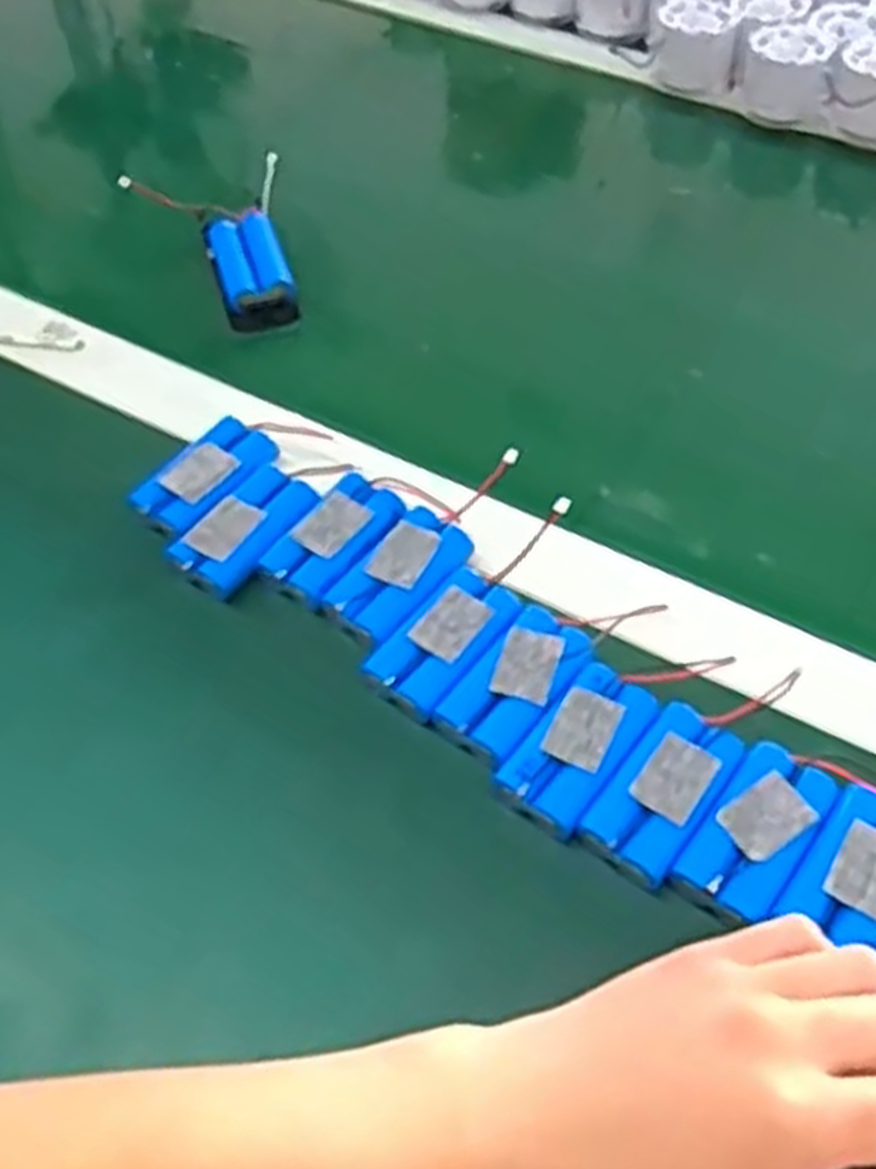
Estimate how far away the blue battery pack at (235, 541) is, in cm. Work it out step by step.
Edges: (194, 580), (296, 478)
Actual size ≈ 6.6 cm
Size in pixels = √((296 − 194)² + (580 − 478)²) = 144 px
Focal length ≈ 1100 px
Distance = focal length × actual size ÷ size in pixels = 1100 × 6.6 ÷ 144 = 50.4 cm
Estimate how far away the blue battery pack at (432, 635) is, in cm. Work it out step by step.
Edges: (501, 588), (400, 702)
Actual size ≈ 6.4 cm
Size in pixels = √((501 − 400)² + (702 − 588)²) = 152 px
Distance = focal length × actual size ÷ size in pixels = 1100 × 6.4 ÷ 152 = 46.3 cm
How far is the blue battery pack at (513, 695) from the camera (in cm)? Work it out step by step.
Edges: (573, 628), (469, 746)
Actual size ≈ 6.4 cm
Size in pixels = √((573 − 469)² + (746 − 628)²) = 157 px
Distance = focal length × actual size ÷ size in pixels = 1100 × 6.4 ÷ 157 = 44.8 cm
